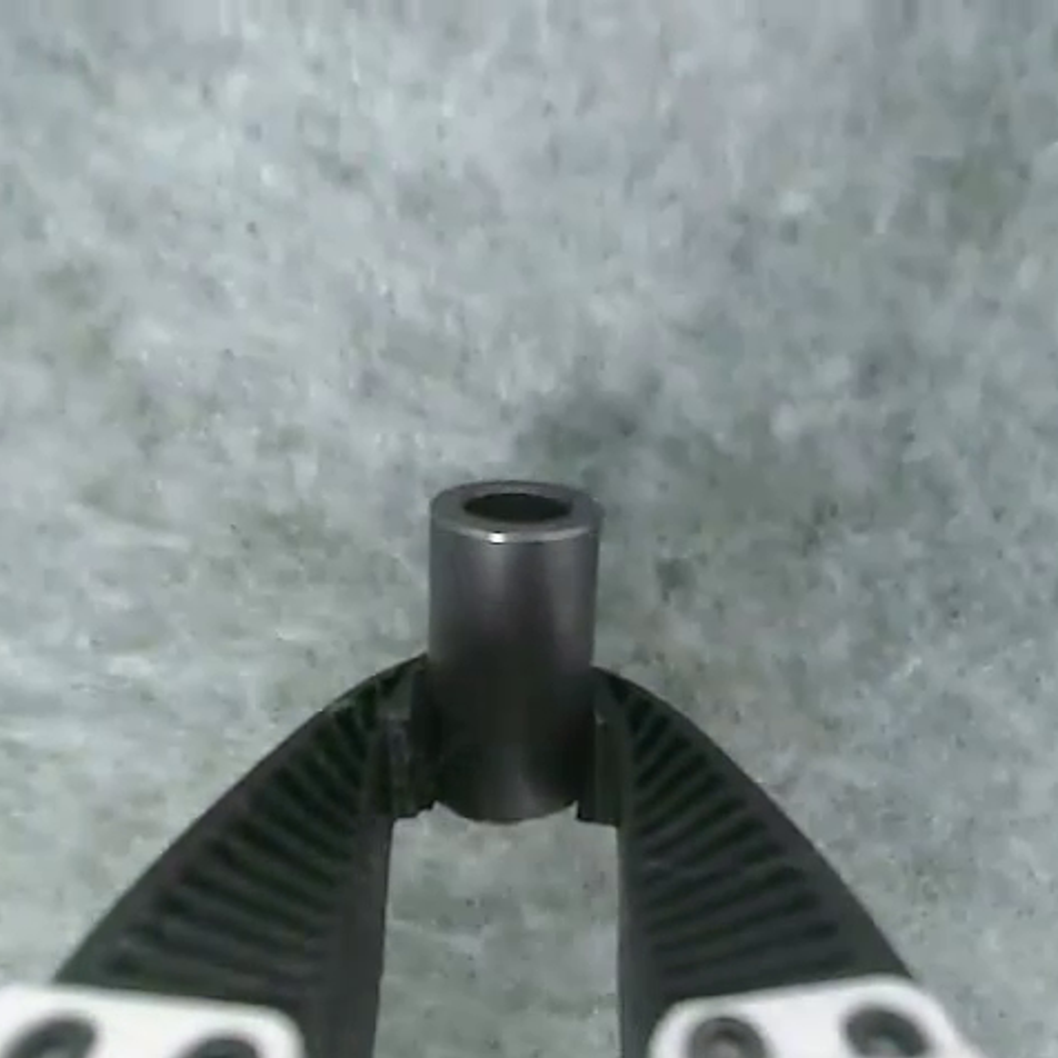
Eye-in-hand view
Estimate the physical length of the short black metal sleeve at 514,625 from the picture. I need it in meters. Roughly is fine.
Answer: It measures roughly 0.04 m.
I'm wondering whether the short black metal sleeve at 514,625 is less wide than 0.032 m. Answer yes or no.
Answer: Yes.
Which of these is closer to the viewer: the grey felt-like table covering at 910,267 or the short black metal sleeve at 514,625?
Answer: The short black metal sleeve is in front.
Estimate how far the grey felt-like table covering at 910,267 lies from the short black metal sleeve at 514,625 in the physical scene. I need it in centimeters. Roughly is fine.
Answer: 7 cm or so.
